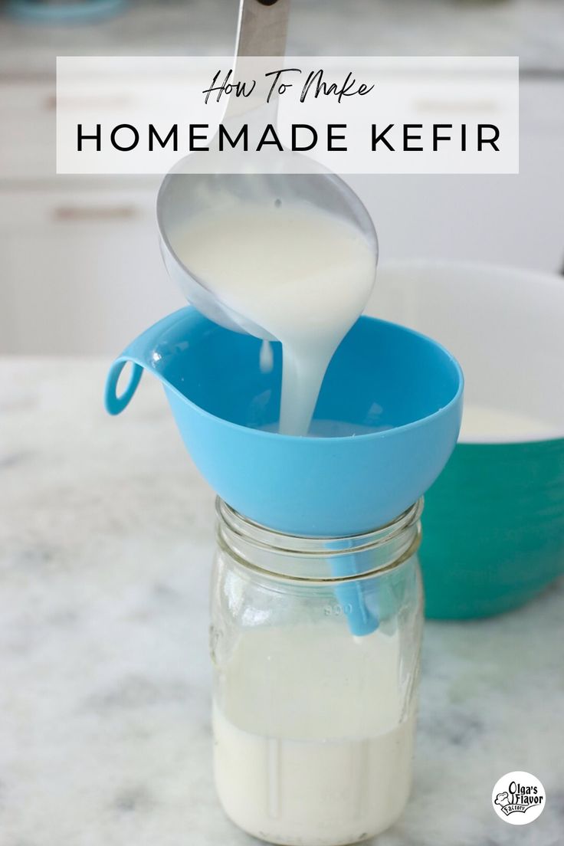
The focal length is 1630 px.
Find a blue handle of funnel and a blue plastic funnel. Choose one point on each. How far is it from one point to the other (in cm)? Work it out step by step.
Blue handle of funnel: pixel (139, 361), depth ≈ 66.9 cm
Blue plastic funnel: pixel (306, 464), depth ≈ 62.4 cm
Offset across the image ≈ 8.0 cm
Depth offset = 66.9 - 62.4 = 4.5 cm
Total distance = √(offset across the image² + depth offset²) = √(8.0² + 4.5²) = 9.2 cm
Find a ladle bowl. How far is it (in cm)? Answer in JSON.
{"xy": [234, 196], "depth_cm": 72.4}
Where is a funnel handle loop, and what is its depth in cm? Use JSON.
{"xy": [113, 385], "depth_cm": 71.0}
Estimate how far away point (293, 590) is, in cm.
69.4
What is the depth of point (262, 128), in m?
0.70
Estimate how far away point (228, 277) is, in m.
0.70
